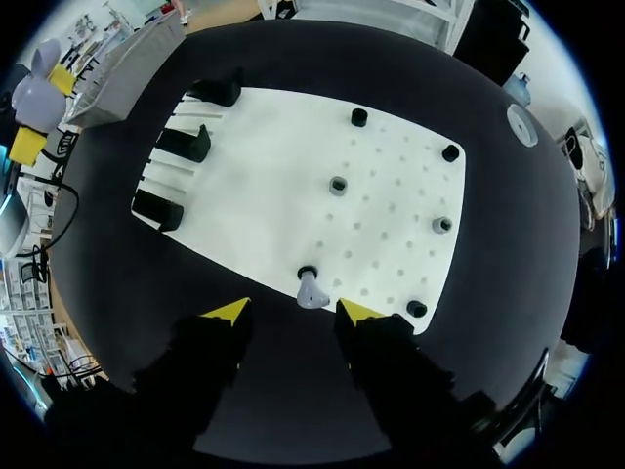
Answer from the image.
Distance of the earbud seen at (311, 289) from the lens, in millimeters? 104
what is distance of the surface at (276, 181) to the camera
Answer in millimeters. 148
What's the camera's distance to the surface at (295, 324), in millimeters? 138
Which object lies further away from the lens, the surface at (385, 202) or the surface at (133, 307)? surface at (133, 307)
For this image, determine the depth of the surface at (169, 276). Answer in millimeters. 156
